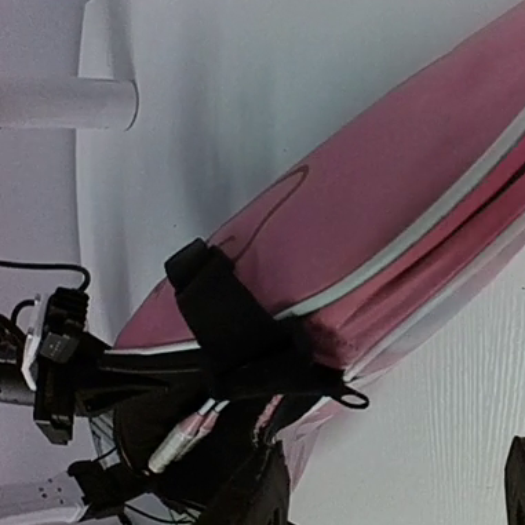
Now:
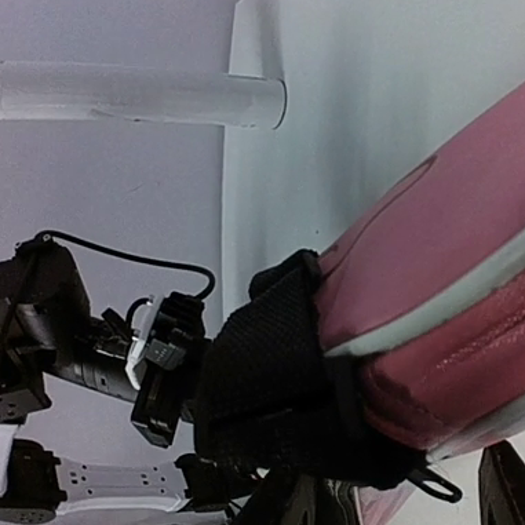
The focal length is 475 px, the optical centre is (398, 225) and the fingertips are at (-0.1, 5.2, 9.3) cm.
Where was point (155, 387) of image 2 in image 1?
[49, 384]
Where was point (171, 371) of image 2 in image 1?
[64, 364]
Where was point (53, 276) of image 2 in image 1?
out of view
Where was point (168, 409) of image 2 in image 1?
[66, 403]
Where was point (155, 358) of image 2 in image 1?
[49, 354]
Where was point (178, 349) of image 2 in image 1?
[72, 339]
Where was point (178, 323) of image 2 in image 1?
[69, 314]
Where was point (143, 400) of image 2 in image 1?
[42, 398]
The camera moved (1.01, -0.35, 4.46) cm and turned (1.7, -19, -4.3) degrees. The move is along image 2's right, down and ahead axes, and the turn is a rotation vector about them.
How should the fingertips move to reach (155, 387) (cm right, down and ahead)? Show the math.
Same point in image 1: (49, 384)
Lens distortion: too large to triangulate
Estimated depth: about 27.6 cm
Right of the camera: about -16.2 cm
Down from the camera: about 10.8 cm
Offset = (right, down, depth) - fingertips = (-16.2, 10.8, 27.6) - (-0.1, 5.2, 9.3) = (-16.1, 5.6, 18.3) cm
Is that point where the fingertips would close? no
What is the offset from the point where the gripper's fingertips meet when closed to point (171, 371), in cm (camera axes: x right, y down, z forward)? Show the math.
Same point in image 1: (64, 364)
Lens distortion: too large to triangulate
Estimated depth: about 28.1 cm
Right of the camera: about -15.1 cm
Down from the camera: about 9.7 cm
Offset = (right, down, depth) - fingertips = (-15.1, 9.7, 28.1) - (-0.1, 5.2, 9.3) = (-15.0, 4.5, 18.8) cm
Is that point where the fingertips would close? no
